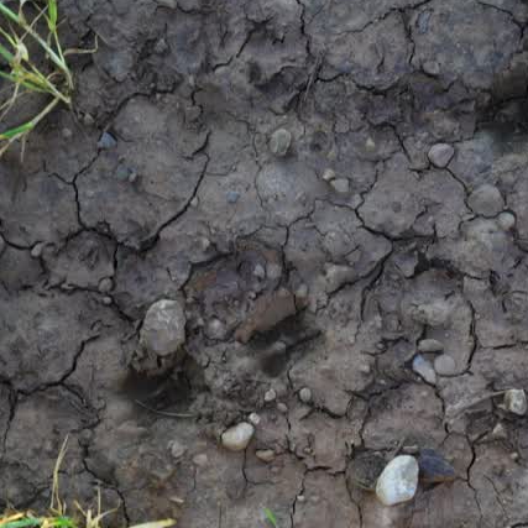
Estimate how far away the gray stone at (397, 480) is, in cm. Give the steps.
Opposite edges: (397, 455), (397, 505)
Real size: about 3.1 cm
Size in the image = 505 - 455 = 50 px
Focal length: about 1750 px
Depth = focal length * real size / size in the image = 1750 * 3.1 / 50 = 108.5 cm
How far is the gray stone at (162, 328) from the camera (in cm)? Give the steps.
Opposite edges: (162, 298), (162, 358)
Real size: about 3.9 cm
Size in the image = 358 - 298 = 60 px
Depth = focal length * real size / size in the image = 1750 * 3.9 / 60 = 113.8 cm
